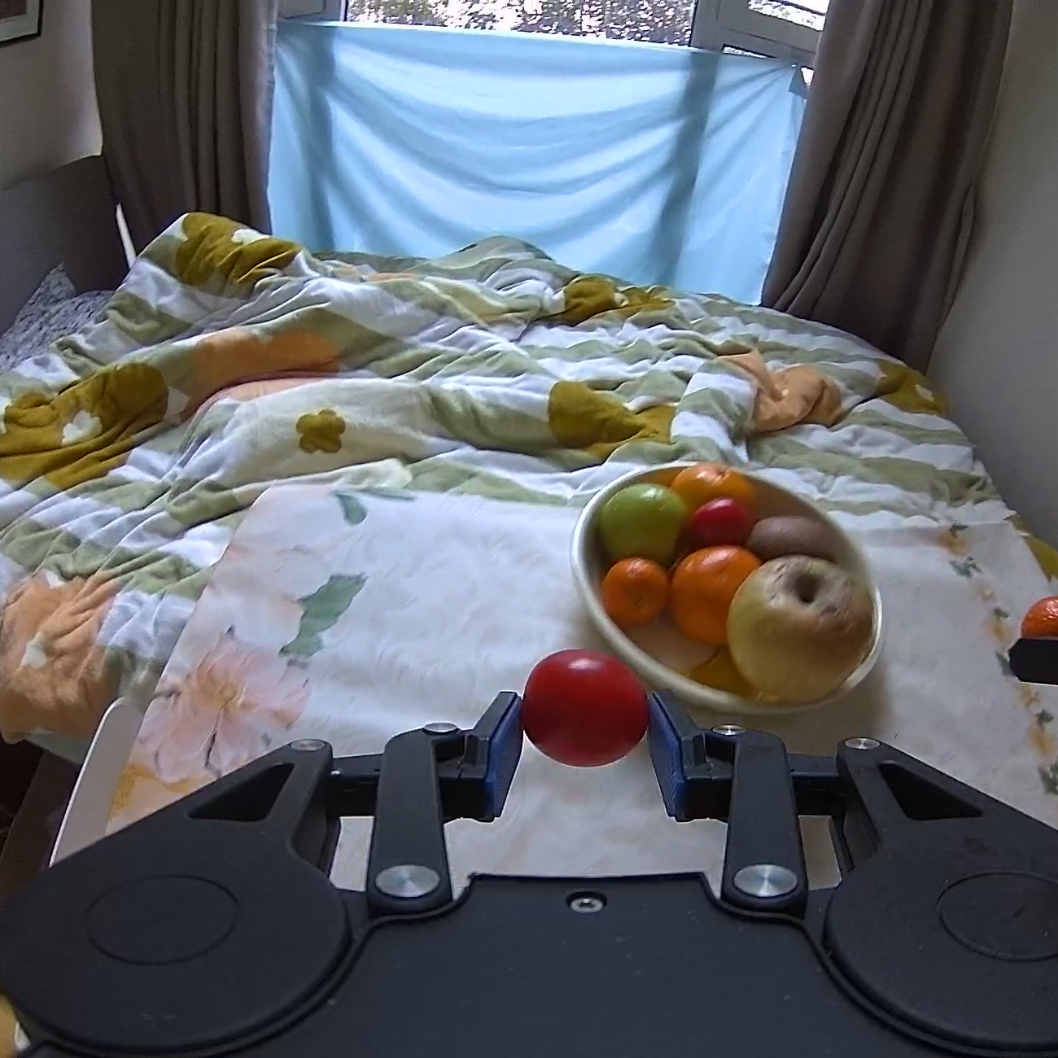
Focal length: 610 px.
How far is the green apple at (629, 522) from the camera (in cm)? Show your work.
Physical size ≈ 5.0 cm
Endpoints: (597, 521), (683, 524)
Size in the image = √((683 − 597)² + (524 − 521)²) = 86 px
Depth = focal length × physical size / size in the image = 610 × 5.0 / 86 = 35.5 cm
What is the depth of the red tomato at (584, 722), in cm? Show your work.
Physical size ≈ 2.8 cm
Endpoints: (584, 649), (584, 766)
Size in the image = 766 − 649 = 117 px
Depth = focal length × physical size / size in the image = 610 × 2.8 / 117 = 14.6 cm
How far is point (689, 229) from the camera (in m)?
1.326
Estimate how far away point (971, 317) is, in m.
1.070
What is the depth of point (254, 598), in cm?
32.3
